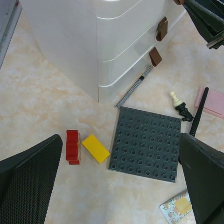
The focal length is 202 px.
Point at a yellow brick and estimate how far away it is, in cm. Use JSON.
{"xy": [95, 148], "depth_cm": 36.3}
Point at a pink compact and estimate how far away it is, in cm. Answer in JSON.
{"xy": [214, 103], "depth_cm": 43.1}
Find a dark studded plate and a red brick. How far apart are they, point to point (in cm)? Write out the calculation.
Dark studded plate: pixel (147, 142), depth ≈ 39.1 cm
Red brick: pixel (72, 147), depth ≈ 31.8 cm
Gap across the image ≈ 12.8 cm
Depth gap = 39.1 - 31.8 = 7.3 cm
Distance = √(gap across the image² + depth gap²) = √(12.8² + 7.3²) = 14.7 cm
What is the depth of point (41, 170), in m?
0.109
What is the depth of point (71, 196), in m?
0.356
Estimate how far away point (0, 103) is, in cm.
40.0
